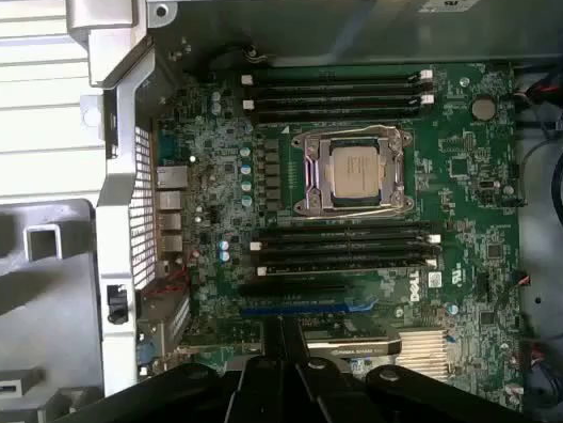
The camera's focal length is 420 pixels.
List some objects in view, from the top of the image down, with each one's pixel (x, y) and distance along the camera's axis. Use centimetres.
black cable: [248, 51], 32.1 cm
black RAM slot: [316, 82], 35.3 cm
black RAM slot: [299, 90], 35.5 cm
black RAM slot: [340, 100], 35.5 cm
black RAM slot: [339, 112], 35.5 cm
silver CPU processor: [351, 172], 35.1 cm
black RAM slot: [406, 230], 35.5 cm
black RAM slot: [308, 243], 35.5 cm
black RAM slot: [317, 250], 35.6 cm
black RAM slot: [287, 259], 35.5 cm
black RAM slot: [355, 266], 34.7 cm
green motherboard: [432, 275], 35.9 cm
black RAM slot: [270, 286], 35.9 cm
silver heatsink: [423, 351], 35.3 cm

